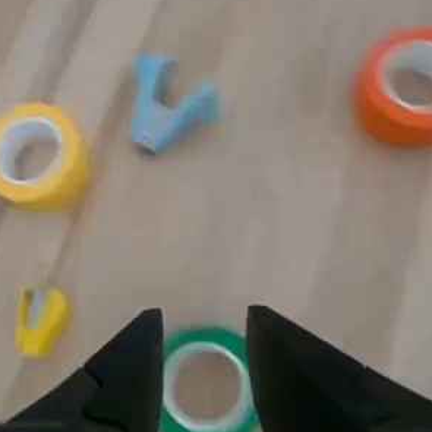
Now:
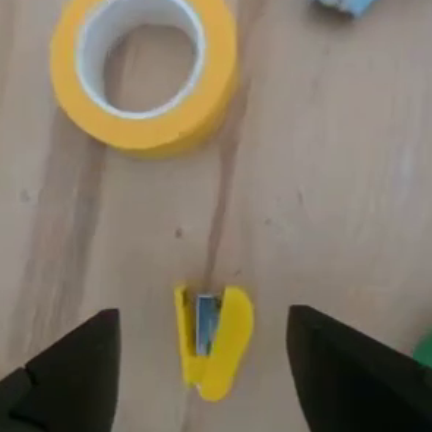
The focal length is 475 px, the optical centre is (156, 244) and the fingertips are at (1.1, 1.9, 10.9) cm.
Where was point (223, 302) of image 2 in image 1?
[48, 298]
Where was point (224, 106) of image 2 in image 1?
[72, 185]
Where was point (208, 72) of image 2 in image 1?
[62, 163]
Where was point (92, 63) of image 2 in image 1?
[7, 153]
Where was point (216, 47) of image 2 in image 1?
[67, 152]
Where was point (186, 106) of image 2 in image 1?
[46, 180]
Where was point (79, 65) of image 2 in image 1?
out of view
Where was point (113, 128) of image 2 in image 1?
[7, 187]
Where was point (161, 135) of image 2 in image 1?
[30, 194]
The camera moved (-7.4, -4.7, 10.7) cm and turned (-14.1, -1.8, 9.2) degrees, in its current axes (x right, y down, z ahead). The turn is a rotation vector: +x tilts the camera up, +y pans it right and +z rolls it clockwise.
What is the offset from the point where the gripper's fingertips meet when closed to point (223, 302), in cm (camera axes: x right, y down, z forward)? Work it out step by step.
Match in image 1: (48, 298)
Lens distortion: small
Corrected for the turn = (48, 298) rotated by (14.1, 1.8, -9.2) degrees = (64, 196)
Shift in x = 64 - 223 = -159 px
Pixels from centre = 64 - 156 = -92 px
Depth = (focal length · move right - pixels from centre · move ahead) / shift = (475 · (-7.4) - (-92) · 10.7) / (-159) = (-3515 - (-984.4)) / (-159) = -2530.6 / (-159) = 15.9 cm
Right of the camera = (x - centre x) · depth / focal length = (223 - 156) · 15.9 / 475 = 2.2 cm
Down from the camera = (y - centre y) · depth / focal length = (302 - 244) · 15.9 / 475 = 1.9 cm
From the fingertips = (right, down, depth) - fingertips = (2.2, 1.9, 15.9) - (1.1, 1.9, 10.9) = (1.1, 0.0, 5.0) cm
Between the fingers? no
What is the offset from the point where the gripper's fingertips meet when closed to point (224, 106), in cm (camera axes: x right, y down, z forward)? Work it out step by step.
Match in image 1: (72, 185)
Lens distortion: small
Corrected for the turn = (72, 185) rotated by (14.1, 1.8, -9.2) degrees = (64, 75)
Shift in x = 64 - 224 = -160 px
Pixels from centre = 64 - 156 = -92 px
Depth = (focal length · move right - pixels from centre · move ahead) / shift = (475 · (-7.4) - (-92) · 10.7) / (-160) = (-3515 - (-984.4)) / (-160) = -2530.6 / (-160) = 15.8 cm
Right of the camera = (x - centre x) · depth / focal length = (224 - 156) · 15.8 / 475 = 2.3 cm
Down from the camera = (y - centre y) · depth / focal length = (106 - 244) · 15.8 / 475 = -4.6 cm
From the fingertips = (right, down, depth) - fingertips = (2.3, -4.6, 15.8) - (1.1, 1.9, 10.9) = (1.2, -6.5, 4.9) cm
Between the fingers? no
